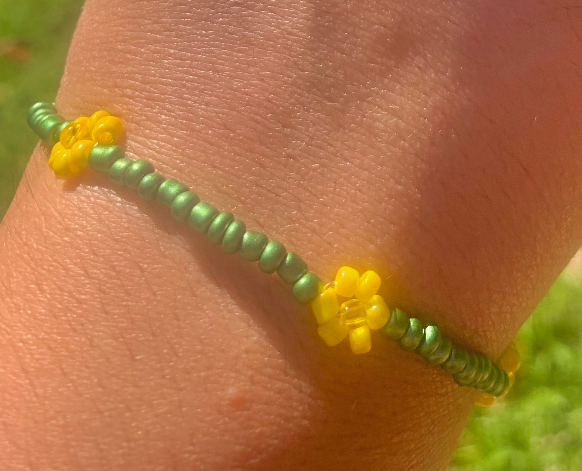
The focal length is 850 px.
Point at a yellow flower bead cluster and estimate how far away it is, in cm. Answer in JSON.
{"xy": [351, 309], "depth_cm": 9.1}
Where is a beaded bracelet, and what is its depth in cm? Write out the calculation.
Location: (271, 255)
Opposite edges: (30, 112), (505, 391)
Span in pixels = sqrt((505 - 30)^2 + (391 - 112)^2) = 551 px
True span: about 5.9 cm
Distance = focal length * true span / span in pixels = 850 * 5.9 / 551 = 9.1 cm
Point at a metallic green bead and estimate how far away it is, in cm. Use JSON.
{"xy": [104, 156], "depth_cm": 9.3}
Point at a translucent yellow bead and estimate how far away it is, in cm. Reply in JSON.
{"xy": [325, 304], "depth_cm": 8.9}
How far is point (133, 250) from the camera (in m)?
0.09
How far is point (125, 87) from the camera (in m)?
0.10
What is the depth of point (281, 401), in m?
0.09
